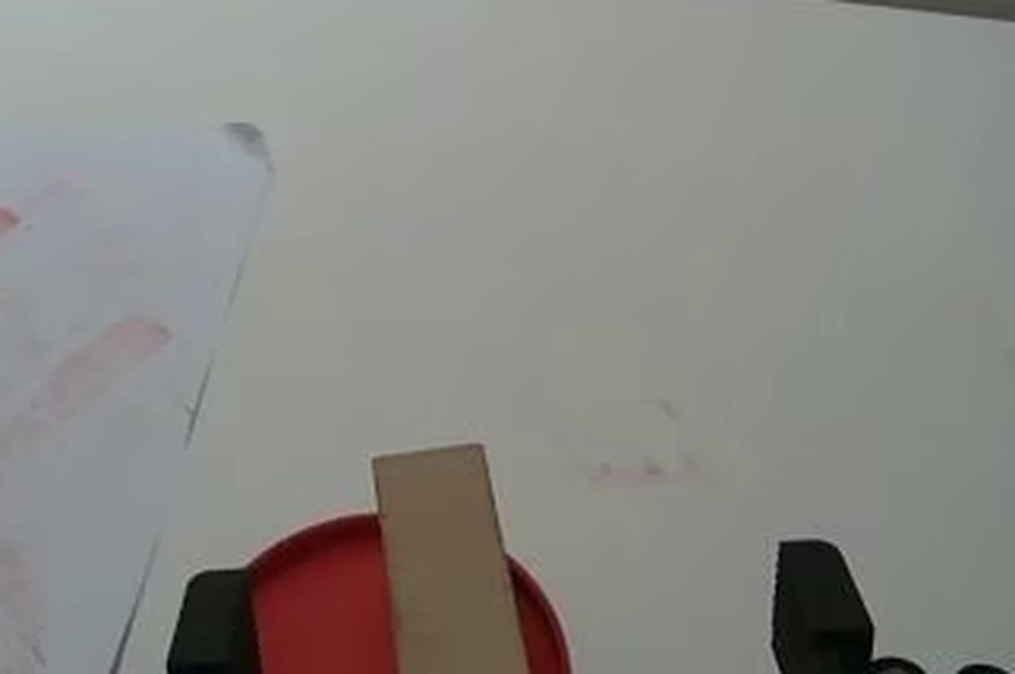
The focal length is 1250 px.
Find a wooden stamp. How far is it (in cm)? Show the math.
Position in the image: (449, 622)
Opposite edges: (395, 637), (519, 617)
Span in pixels = √((519 − 395)² + (637 − 617)²) = 126 px
Physical span ≈ 1.8 cm
Distance from the camera = focal length × physical span ÷ span in pixels = 1250 × 1.8 ÷ 126 = 17.9 cm
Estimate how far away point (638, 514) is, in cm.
24.0
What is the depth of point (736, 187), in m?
0.305
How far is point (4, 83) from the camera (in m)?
0.333
